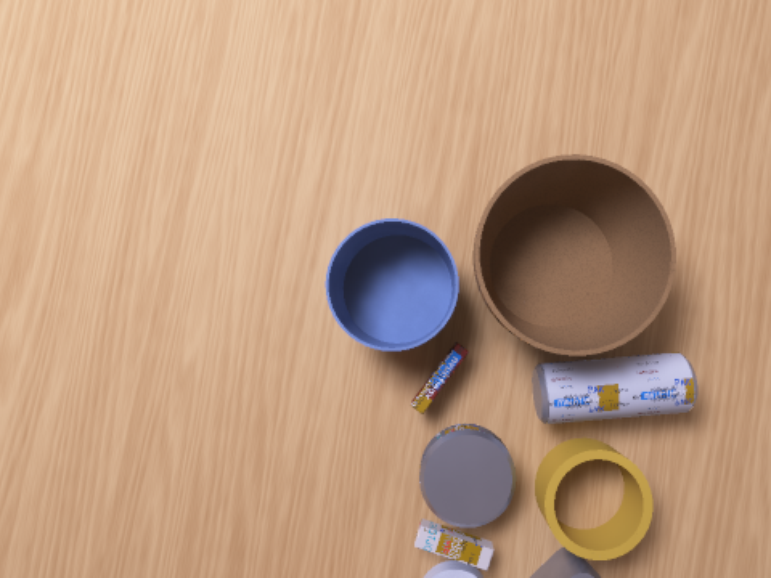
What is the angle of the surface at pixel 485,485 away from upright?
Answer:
90 degrees.
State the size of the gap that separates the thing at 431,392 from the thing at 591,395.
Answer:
6.1 cm.
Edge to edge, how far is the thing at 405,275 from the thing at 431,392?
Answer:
2.0 cm.
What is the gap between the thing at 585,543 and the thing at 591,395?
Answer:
2.1 cm.
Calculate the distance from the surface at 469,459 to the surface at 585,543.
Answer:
12.3 cm.
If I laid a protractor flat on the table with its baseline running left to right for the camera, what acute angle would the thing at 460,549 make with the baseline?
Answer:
19 degrees.
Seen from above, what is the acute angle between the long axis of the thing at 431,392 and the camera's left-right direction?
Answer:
53 degrees.
